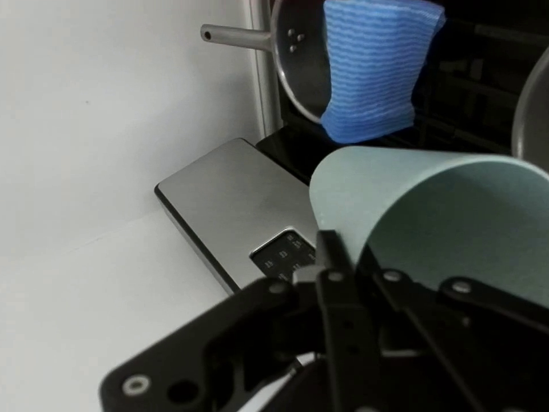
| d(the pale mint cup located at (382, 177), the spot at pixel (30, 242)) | 64.9 cm |
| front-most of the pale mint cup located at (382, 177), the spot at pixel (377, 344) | the spot at pixel (377, 344) |
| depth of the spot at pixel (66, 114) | 60.0 cm |
